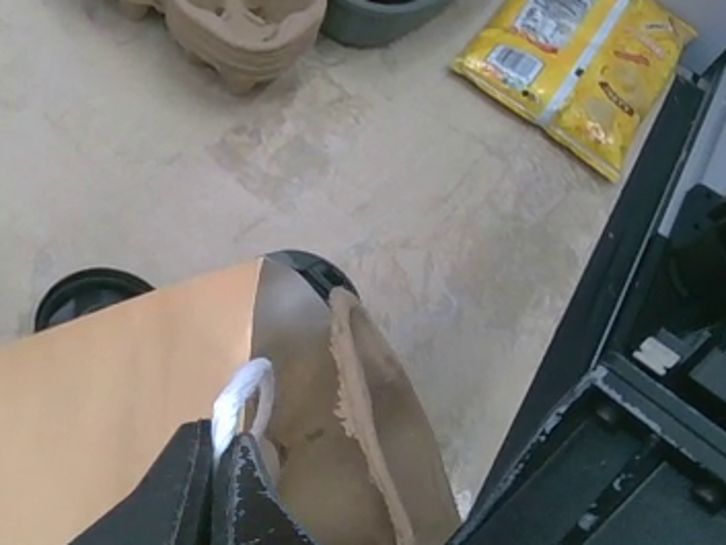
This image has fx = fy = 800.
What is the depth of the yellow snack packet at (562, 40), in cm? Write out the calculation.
Real span ≈ 16.1 cm
Opposite edges: (506, 1), (653, 104)
Span in the image = √((653 - 506)² + (104 - 1)²) = 179 px
Distance from the camera = focal length × real span / span in the image = 800 × 16.1 / 179 = 72.0 cm
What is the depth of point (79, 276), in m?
0.525
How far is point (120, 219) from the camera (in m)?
0.572
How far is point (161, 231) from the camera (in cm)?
57.5
